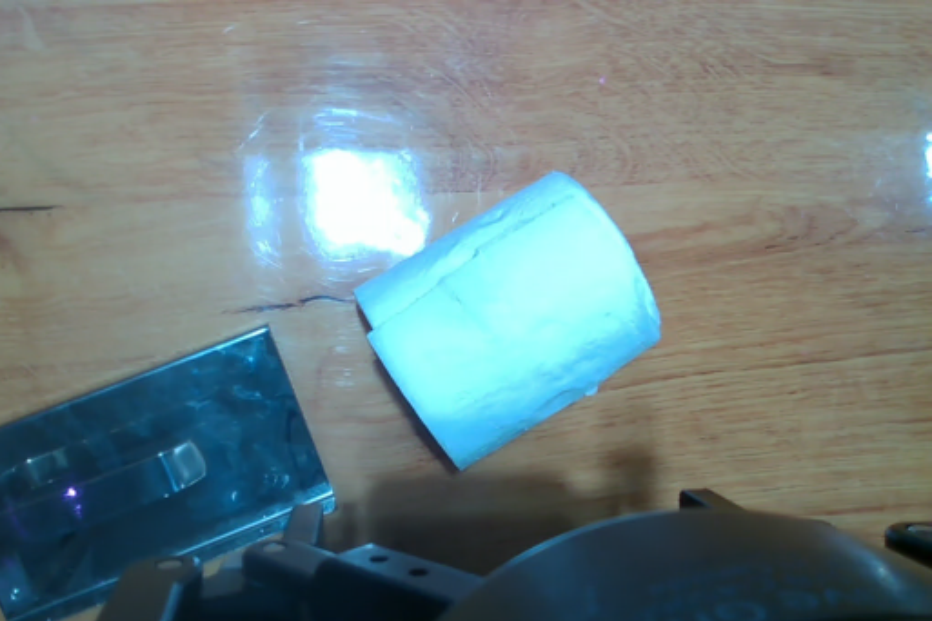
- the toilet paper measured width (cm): 10.8
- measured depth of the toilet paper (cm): 33.2
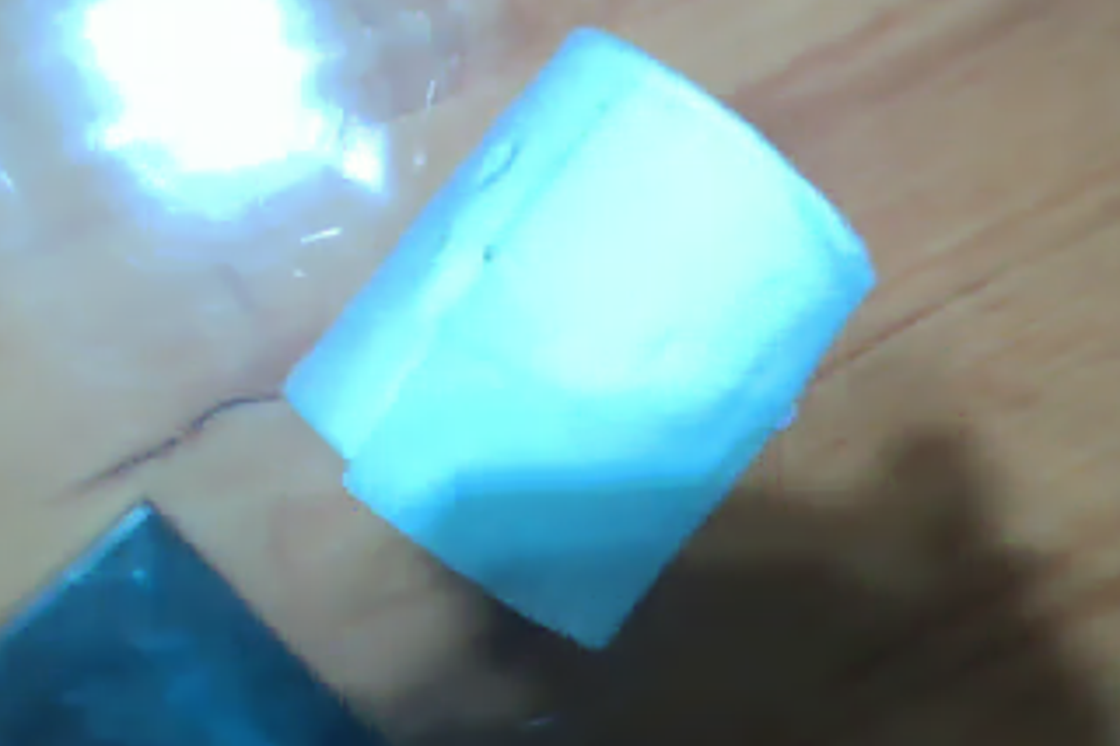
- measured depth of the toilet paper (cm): 32.4
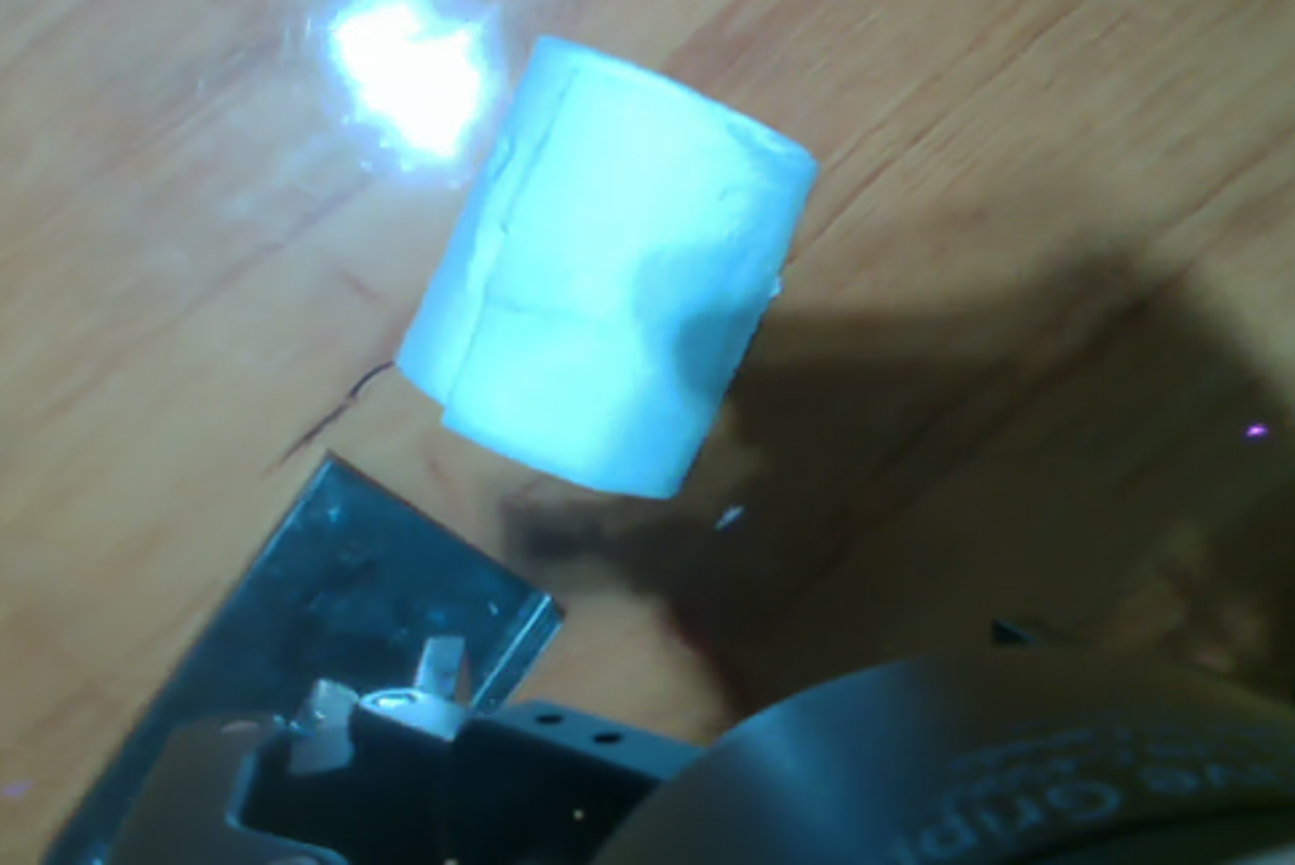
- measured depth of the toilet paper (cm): 32.2
